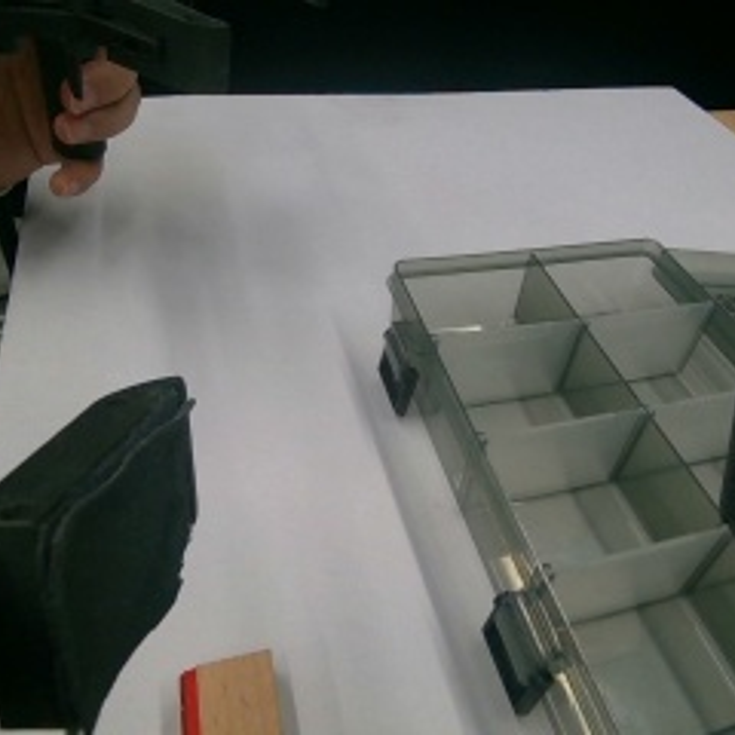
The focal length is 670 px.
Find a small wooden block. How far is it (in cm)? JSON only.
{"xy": [225, 687], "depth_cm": 17.6}
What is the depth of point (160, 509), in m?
0.080
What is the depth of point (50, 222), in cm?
34.6
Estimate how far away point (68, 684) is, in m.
0.063
